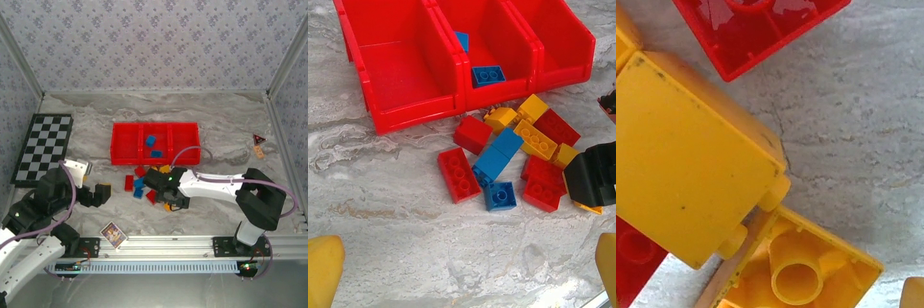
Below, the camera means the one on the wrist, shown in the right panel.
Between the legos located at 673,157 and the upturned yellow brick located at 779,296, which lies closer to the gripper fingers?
The upturned yellow brick.
